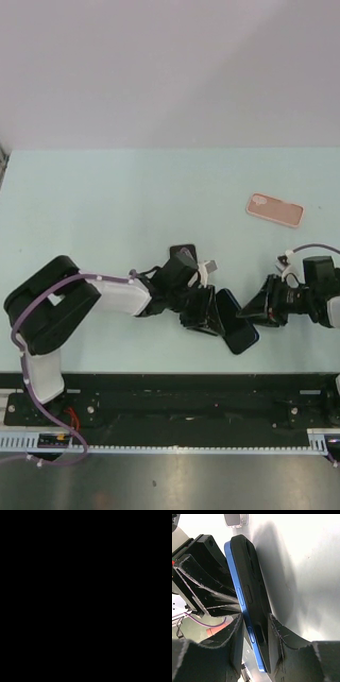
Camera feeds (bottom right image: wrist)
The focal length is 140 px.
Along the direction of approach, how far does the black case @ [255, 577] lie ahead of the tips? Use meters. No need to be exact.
0.03 meters
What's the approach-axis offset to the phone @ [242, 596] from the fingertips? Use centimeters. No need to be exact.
1 centimeter
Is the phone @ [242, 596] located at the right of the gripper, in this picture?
nope
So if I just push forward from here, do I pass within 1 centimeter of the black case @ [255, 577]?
nope
